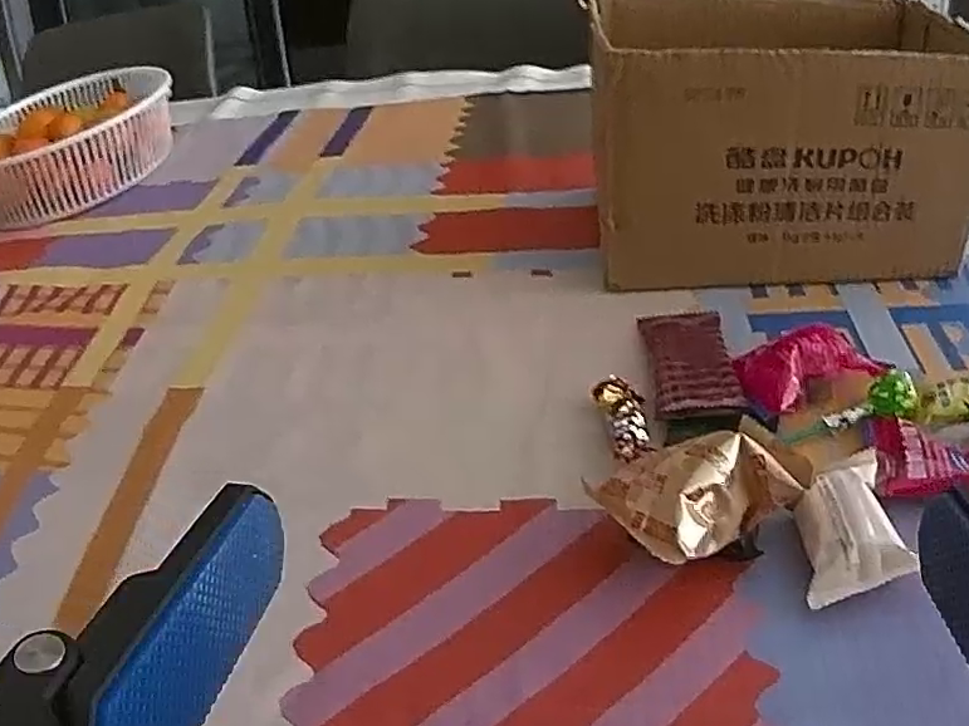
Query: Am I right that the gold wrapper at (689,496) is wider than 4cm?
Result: yes
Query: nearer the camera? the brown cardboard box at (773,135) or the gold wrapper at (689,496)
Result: The gold wrapper, it seems.
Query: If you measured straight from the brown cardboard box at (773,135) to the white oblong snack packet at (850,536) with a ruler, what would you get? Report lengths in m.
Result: approx 0.22m
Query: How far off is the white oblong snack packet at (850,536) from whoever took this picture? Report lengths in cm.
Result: It's about 28cm away.
